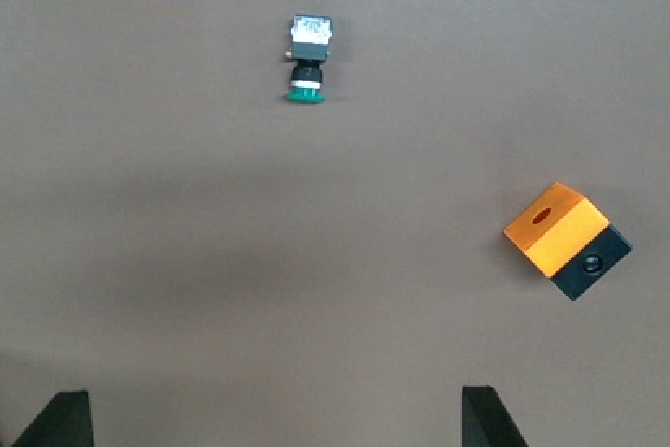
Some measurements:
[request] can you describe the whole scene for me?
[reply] a small push button part with a green cap lies near the top of a grey-brown surface, and a yellow-orange and black box sits tilted over on the right. two dark gripper fingers poke in along the bottom edge. the rest of the surface is empty, with some soft shadows on it.
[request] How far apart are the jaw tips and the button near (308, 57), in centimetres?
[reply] About 44.1 cm from the button near (308, 57).
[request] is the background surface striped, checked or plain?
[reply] plain
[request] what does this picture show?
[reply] it's a view past two dark gripper fingers of a green-capped push button part and a yellow-orange and black box on a grey-brown surface.
